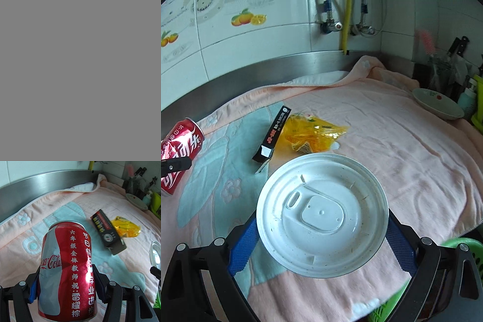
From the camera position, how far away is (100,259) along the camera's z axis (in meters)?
0.20

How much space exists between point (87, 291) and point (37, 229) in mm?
201

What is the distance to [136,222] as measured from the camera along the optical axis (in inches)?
13.14

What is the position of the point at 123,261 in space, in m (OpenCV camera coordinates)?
(0.112, 0.049, 0.206)

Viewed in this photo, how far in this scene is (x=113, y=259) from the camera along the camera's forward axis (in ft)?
0.67

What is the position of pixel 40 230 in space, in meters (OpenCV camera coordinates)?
(-0.103, -0.029, 0.213)

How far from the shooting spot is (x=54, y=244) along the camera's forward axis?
81 millimetres

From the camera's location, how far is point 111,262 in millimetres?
198

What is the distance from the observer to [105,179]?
501 millimetres

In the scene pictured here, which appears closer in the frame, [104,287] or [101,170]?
[104,287]

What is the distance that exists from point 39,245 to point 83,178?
41.3cm

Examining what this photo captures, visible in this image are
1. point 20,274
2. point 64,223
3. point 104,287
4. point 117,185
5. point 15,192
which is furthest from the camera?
point 117,185

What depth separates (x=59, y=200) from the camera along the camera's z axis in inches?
11.38

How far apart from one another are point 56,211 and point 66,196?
0.09m

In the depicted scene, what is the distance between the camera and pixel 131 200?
1.553 ft

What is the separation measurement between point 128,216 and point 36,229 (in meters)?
0.37

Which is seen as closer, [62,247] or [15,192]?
[62,247]

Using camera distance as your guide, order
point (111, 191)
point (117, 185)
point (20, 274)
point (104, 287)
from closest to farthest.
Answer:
point (104, 287) < point (20, 274) < point (111, 191) < point (117, 185)

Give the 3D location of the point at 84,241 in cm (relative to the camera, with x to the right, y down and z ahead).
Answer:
(0.4, 0.0, 8.9)

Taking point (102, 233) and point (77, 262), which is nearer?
point (77, 262)

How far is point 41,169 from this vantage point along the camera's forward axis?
0.694 feet

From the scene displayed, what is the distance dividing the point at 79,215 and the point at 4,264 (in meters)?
0.25

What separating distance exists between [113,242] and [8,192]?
12.12 inches
